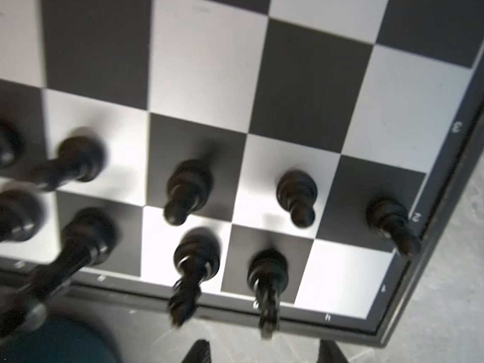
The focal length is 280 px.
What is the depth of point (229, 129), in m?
0.103
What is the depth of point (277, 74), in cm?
9.6
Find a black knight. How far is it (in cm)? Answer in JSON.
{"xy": [267, 281], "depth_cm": 11.8}
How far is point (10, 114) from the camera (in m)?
0.101
